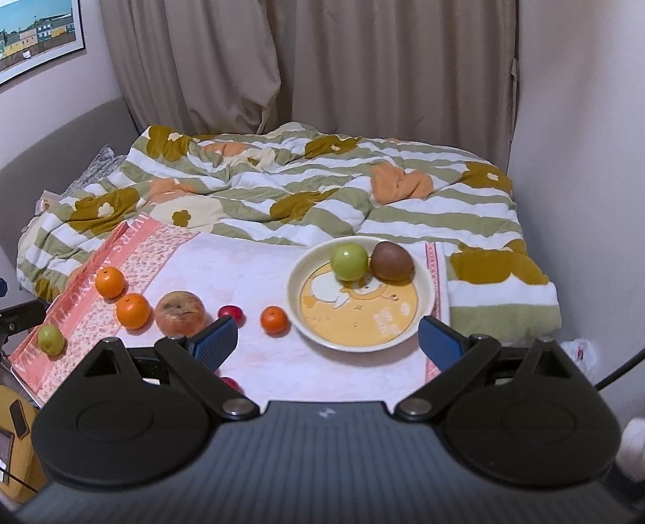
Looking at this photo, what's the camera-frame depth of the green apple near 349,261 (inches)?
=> 16.2 inches, roughly.
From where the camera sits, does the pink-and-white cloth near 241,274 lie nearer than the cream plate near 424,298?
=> nope
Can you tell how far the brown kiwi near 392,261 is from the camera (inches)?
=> I'd estimate 16.2 inches.
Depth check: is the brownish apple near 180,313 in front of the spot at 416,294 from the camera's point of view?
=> yep
